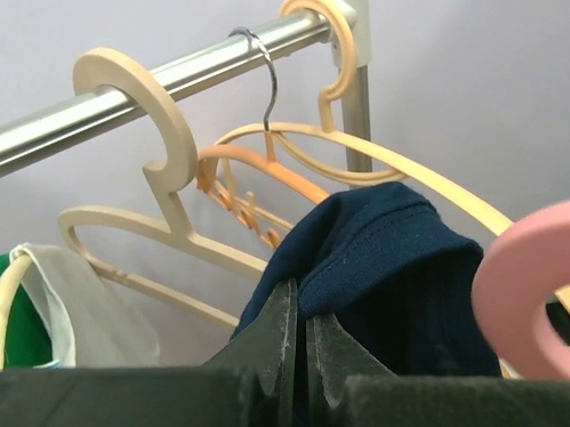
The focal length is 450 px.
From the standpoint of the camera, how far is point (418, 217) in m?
0.12

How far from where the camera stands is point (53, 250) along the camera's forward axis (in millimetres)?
318

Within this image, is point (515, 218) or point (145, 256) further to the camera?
point (515, 218)

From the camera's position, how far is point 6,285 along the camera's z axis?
0.25 m

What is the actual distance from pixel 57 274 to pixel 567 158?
590 millimetres

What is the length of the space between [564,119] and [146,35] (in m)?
0.48

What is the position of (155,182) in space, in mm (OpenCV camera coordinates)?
(-69, -17, 245)

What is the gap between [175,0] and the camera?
1.393 feet

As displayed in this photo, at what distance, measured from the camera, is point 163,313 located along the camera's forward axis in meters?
0.61

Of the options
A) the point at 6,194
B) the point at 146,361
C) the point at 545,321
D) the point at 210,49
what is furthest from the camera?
the point at 6,194

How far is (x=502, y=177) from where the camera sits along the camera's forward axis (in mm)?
567

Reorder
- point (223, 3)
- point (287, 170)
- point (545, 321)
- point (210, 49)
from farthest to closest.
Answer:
point (223, 3), point (287, 170), point (210, 49), point (545, 321)

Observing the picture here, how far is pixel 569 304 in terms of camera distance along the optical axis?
0.734 ft

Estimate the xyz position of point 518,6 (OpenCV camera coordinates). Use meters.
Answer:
(0.240, -0.214, 0.458)

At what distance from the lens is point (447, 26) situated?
0.46 meters

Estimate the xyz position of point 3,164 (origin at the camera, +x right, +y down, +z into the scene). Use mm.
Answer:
(-124, -21, 202)

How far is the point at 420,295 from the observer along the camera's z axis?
0.13m

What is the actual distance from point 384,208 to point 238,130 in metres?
0.29

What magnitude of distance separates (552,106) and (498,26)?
0.13 metres

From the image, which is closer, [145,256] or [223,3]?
[223,3]

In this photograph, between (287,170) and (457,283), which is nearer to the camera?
(457,283)

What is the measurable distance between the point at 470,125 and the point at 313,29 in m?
0.33

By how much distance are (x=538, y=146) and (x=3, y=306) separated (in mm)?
576
